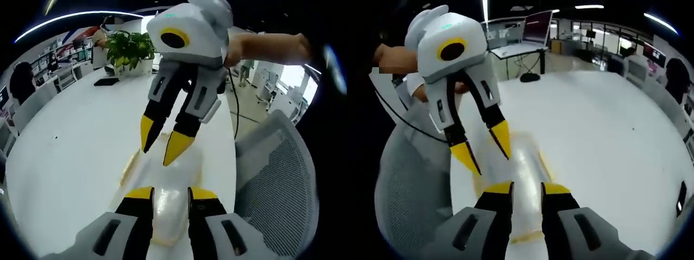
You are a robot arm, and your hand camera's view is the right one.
What's the depth of the container @ (520, 162) in this frame?
Answer: Approximately 24.8 cm.
How far from the camera would you say the spot at (525, 132) is?
Answer: Maybe 30.4 cm.
what is distance of the spot at (469, 140) to the camera
Answer: I'd estimate 30.3 cm.
Is the gap between the camera and the spot at (505, 116) smaller than 86 cm? Reply YES or NO.
Answer: YES
How far is the container @ (520, 162) located from the spot at (448, 73)?
Answer: It's about 21.6 cm.
distance camera the spot at (447, 102)
Answer: 10.6 cm, roughly.
